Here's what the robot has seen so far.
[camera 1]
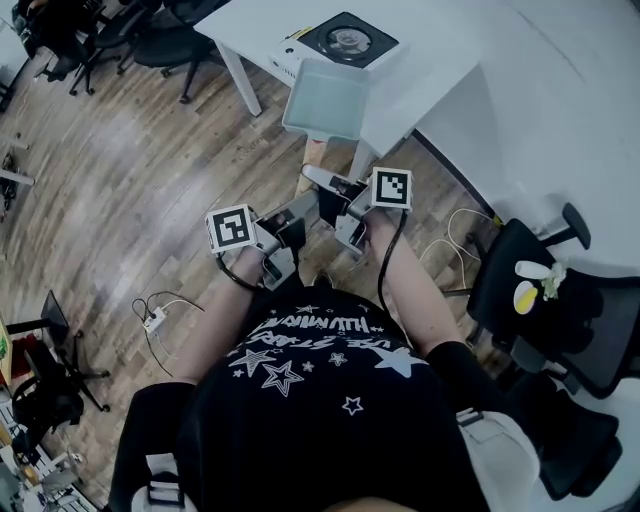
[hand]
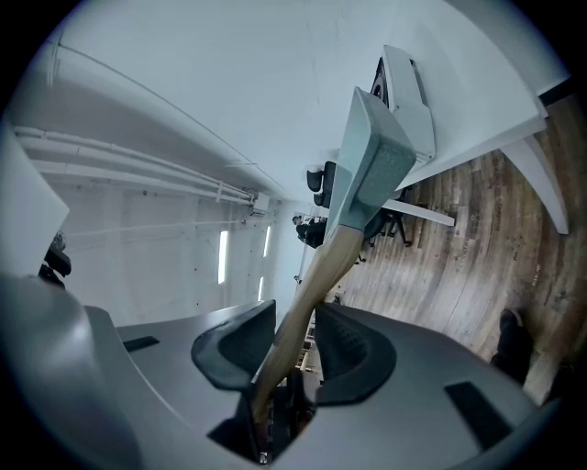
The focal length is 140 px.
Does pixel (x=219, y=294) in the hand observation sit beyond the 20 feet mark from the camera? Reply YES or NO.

NO.

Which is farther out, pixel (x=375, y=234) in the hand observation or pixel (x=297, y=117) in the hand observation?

pixel (x=375, y=234) in the hand observation

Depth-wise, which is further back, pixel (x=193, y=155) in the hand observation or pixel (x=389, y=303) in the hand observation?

pixel (x=193, y=155) in the hand observation

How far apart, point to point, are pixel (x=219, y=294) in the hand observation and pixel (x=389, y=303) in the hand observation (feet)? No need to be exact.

15

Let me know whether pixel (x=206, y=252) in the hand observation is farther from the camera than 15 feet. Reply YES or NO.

NO.

